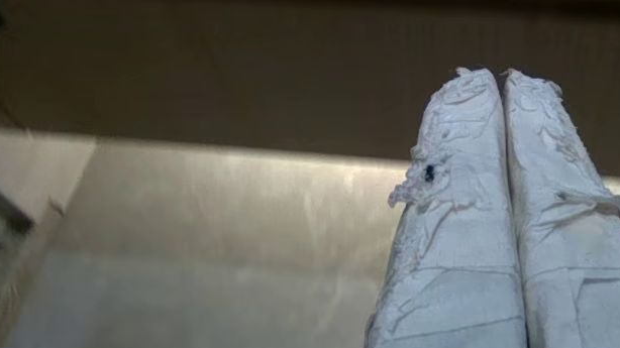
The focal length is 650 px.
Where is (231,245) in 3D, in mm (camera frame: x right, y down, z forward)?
(-102, 97, 939)

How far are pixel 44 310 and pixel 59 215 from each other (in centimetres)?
13.9

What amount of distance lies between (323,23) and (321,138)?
194 mm

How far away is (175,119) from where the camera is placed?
77.0cm

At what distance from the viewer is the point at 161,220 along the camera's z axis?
3.223 feet

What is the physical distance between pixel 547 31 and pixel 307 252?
49.6 centimetres

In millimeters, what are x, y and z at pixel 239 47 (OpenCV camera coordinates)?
(-63, -119, 628)

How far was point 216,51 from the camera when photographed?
25.30 inches

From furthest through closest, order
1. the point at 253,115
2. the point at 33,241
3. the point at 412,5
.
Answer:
1. the point at 33,241
2. the point at 253,115
3. the point at 412,5

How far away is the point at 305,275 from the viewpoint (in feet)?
2.932

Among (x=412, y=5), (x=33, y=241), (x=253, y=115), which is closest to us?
(x=412, y=5)

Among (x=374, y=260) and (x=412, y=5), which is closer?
(x=412, y=5)

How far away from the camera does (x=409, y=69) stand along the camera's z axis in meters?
0.598

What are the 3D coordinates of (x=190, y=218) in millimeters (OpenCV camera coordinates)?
(-162, 61, 974)

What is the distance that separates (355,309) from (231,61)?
1.232 feet

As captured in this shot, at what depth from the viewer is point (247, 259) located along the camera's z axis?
92.2 cm

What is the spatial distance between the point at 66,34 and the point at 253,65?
7.18 inches

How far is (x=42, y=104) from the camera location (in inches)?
31.51

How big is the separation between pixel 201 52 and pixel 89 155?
0.483 meters

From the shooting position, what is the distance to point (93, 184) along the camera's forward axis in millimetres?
1041

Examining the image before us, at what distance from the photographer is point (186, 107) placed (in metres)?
0.742

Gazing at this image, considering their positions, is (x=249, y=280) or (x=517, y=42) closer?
(x=517, y=42)
